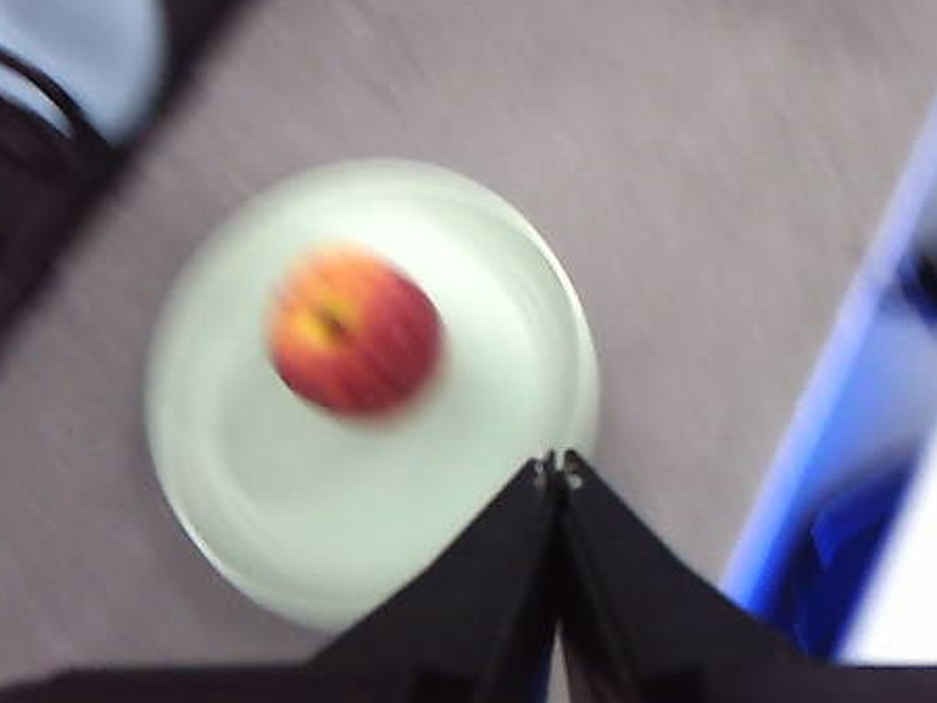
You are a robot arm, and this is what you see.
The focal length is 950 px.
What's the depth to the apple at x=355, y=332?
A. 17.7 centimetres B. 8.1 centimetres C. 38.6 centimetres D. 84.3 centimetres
C
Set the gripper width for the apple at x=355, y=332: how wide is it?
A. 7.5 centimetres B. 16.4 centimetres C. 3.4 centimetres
A
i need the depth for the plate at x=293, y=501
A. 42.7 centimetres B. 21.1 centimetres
A
